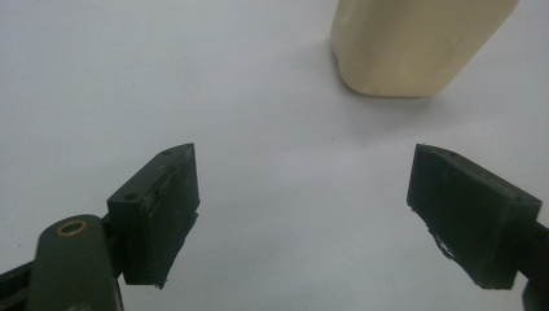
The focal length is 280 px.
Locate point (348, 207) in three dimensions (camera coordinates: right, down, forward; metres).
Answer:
(0.043, 0.030, 0.162)

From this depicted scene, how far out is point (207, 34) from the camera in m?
0.230

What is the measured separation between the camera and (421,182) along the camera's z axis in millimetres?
92

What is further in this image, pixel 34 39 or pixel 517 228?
pixel 34 39

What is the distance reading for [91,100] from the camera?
18.3 cm

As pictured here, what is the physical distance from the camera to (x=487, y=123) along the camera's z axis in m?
0.210

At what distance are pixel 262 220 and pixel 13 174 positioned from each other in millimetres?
138

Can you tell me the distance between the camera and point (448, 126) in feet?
0.670

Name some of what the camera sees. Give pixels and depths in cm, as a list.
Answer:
- cup (414,44): 16.3 cm

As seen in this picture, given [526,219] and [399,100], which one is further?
[399,100]

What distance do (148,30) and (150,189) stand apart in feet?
0.662

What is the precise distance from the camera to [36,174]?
15.3 cm

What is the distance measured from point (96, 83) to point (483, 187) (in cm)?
21.9

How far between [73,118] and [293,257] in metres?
0.158

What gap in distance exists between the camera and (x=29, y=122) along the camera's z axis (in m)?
0.170

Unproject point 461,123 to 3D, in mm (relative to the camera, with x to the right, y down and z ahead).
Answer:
(139, -24, 207)

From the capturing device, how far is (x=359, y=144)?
7.37 inches

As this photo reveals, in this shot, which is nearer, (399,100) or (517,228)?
(517,228)
